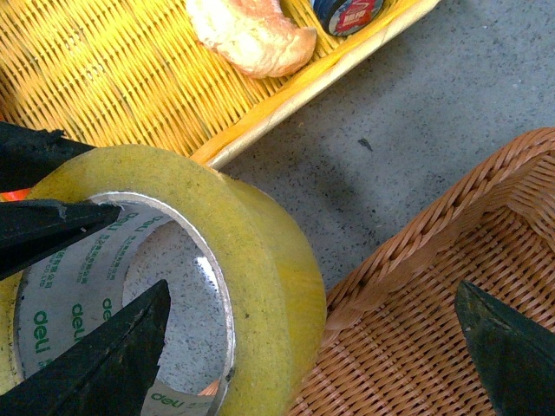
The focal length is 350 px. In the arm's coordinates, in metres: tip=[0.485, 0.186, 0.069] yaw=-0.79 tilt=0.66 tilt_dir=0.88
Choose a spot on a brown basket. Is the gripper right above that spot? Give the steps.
Brown basket: pixel (394, 359)
Going straight down, the gripper lands at: (305, 289)
Offset right in the image ≈ 0.060 m
Offset up in the image ≈ -0.057 m
Image right, in the arm's axes = (cos(yaw), sin(yaw)) = (cos(-0.79), sin(-0.79)) = (0.704, -0.710)
Image up, in the arm's axes = (-sin(yaw), cos(yaw)) = (0.710, 0.704)
Move = offset right × image right + offset up × image up = 0.060 × (0.704, -0.710) + (-0.057) × (0.710, 0.704) = (0.002, -0.083) m
Goal = tip + move = (0.485, 0.186) + (0.002, -0.083) = (0.487, 0.103) m
Length of the move = √(0.002² + (-0.083)²) = 0.083 m
Lined up (within 0.02 m)? 0.083 ≥ 0.02, so no
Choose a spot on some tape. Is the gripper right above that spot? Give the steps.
Tape: pixel (257, 251)
Going straight down, the gripper lands at: (305, 289)
Offset right in the image ≈ -0.012 m
Offset up in the image ≈ 0.011 m
Image right, in the arm's axes = (cos(yaw), sin(yaw)) = (cos(-0.79), sin(-0.79)) = (0.704, -0.710)
Image up, in the arm's axes = (-sin(yaw), cos(yaw)) = (0.710, 0.704)
Move = offset right × image right + offset up × image up = -0.012 × (0.704, -0.710) + 0.011 × (0.710, 0.704) = (-0.001, 0.016) m
Goal = tip + move = (0.485, 0.186) + (-0.001, 0.016) = (0.484, 0.202) m
Length of the move = √((-0.001)² + 0.016²) = 0.016 m
Lined up (within 0.02 m)? 0.016 < 0.02, so yes
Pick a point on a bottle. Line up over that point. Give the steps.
Bottle: pixel (342, 17)
Going straight down, the gripper lands at: (305, 289)
Offset right in the image ≈ 0.025 m
Offset up in the image ≈ 0.167 m
Image right, in the arm's axes = (cos(yaw), sin(yaw)) = (cos(-0.79), sin(-0.79)) = (0.704, -0.710)
Image up, in the arm's axes = (-sin(yaw), cos(yaw)) = (0.710, 0.704)
Move = offset right × image right + offset up × image up = 0.025 × (0.704, -0.710) + 0.167 × (0.710, 0.704) = (0.136, 0.100) m
Goal = tip + move = (0.485, 0.186) + (0.136, 0.100) = (0.621, 0.286) m
Length of the move = √(0.136² + 0.100²) = 0.169 m
Lined up already (within 0.02 m)? 0.169 ≥ 0.02, so no
